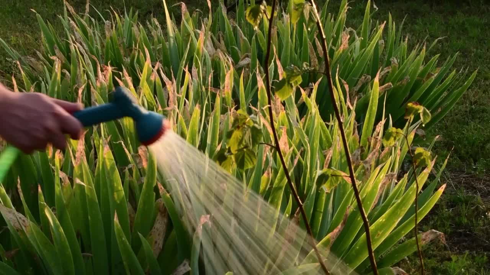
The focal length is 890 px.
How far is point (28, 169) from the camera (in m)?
1.795
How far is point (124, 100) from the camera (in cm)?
132.0
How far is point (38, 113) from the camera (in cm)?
129.6
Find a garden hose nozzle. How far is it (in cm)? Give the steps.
Pixel: (124, 110)
Endpoints: (75, 112), (166, 126)
Size in pixels = sqrt((166 - 75)^2 + (126 - 112)^2) = 92 px
Actual size: about 13.8 cm
Depth = focal length * actual size / size in pixels = 890 * 13.8 / 92 = 133.5 cm
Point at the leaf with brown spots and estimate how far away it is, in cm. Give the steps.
Pixel: (159, 228)
Endpoints: (155, 257), (162, 199)
Size in pixels = sqrt((162 - 155)^2 + (257 - 199)^2) = 58 px
Actual size: about 10.4 cm
Depth = focal length * actual size / size in pixels = 890 * 10.4 / 58 = 159.6 cm
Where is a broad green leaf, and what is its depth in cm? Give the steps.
Pixel: (146, 200)
Endpoints: (138, 246), (153, 155)
Size in pixels = sqrt((153 - 138)^2 + (246 - 155)^2) = 92 px
Actual size: about 16.9 cm
Depth = focal length * actual size / size in pixels = 890 * 16.9 / 92 = 163.5 cm
